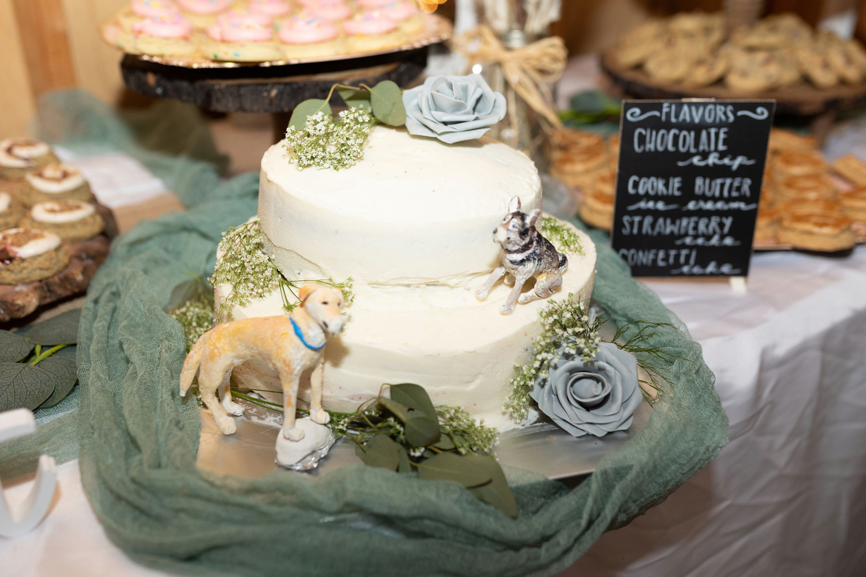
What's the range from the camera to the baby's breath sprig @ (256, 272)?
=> roughly 62.2cm
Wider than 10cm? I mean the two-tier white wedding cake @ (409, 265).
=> yes
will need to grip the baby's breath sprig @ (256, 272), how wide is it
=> roughly 9.6cm
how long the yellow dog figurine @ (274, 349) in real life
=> roughly 11.0cm
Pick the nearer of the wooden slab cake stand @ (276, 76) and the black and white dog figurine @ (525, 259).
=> the black and white dog figurine
